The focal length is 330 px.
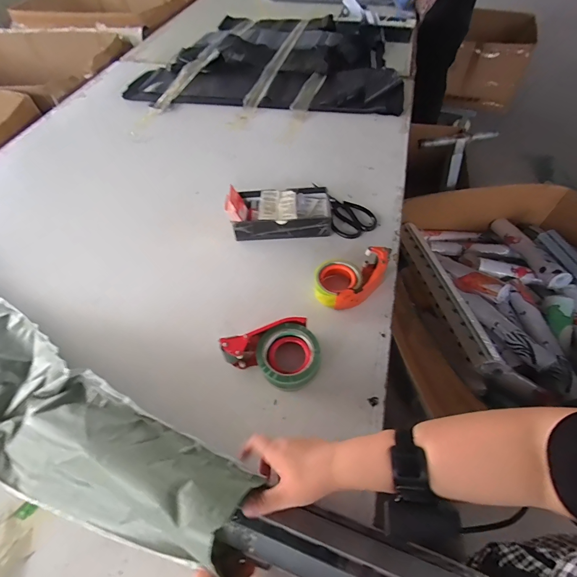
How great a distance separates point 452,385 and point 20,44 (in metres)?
2.550

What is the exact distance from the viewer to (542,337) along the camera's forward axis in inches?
39.79

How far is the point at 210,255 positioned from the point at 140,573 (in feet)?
1.794

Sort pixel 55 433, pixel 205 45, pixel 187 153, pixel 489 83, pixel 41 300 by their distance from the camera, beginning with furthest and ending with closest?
pixel 489 83 → pixel 205 45 → pixel 187 153 → pixel 41 300 → pixel 55 433

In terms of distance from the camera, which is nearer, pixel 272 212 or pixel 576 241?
pixel 272 212

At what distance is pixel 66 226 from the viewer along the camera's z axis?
0.847m

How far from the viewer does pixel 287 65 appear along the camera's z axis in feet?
4.167

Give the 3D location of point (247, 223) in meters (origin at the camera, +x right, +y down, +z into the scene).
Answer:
(-0.087, -0.141, 0.721)

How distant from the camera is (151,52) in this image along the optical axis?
1419 mm

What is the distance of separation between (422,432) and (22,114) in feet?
5.309

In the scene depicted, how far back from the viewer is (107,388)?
1.628 ft

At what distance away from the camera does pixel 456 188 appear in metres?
1.204

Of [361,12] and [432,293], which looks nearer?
[432,293]

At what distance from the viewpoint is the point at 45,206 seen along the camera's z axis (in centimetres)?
88.8

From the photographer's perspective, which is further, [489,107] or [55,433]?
[489,107]

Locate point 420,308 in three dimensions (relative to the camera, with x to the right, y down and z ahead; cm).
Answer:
(43.7, 6.6, 110.6)

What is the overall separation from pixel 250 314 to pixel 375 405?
282 mm

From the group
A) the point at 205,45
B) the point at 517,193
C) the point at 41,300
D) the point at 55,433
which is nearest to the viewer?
the point at 55,433

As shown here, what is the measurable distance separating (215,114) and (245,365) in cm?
89.3

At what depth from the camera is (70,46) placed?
1743mm

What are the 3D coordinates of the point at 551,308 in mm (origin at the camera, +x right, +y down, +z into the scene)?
(801, 59, 1019)

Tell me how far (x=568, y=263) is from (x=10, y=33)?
268.1 cm

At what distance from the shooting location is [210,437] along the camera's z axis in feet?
1.648
